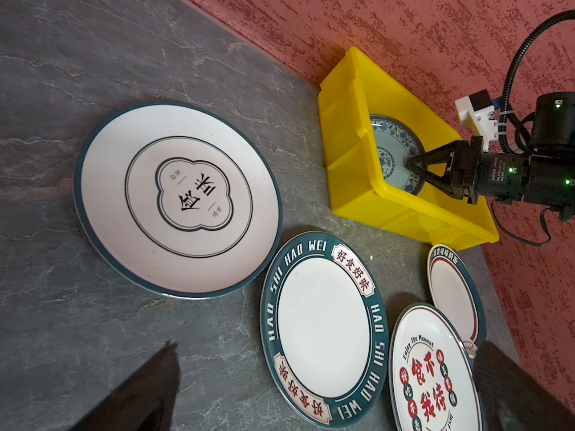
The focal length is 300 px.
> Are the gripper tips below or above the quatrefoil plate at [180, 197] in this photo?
below
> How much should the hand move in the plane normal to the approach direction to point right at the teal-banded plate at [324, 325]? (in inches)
left 0.1 in; down 7.3 in
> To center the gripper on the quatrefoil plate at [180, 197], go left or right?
left
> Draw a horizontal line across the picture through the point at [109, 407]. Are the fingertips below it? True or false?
false
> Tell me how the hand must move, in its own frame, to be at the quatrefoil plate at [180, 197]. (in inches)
left 5.4 in; down 1.8 in; forward 7.2 in
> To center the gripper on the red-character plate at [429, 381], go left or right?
right
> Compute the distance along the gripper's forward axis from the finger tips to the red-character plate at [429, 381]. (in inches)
7.4 in
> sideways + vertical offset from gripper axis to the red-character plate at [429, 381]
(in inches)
right 5.5 in; down 12.3 in
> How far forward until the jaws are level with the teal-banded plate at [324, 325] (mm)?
167 mm
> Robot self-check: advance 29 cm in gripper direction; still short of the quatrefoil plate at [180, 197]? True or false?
false
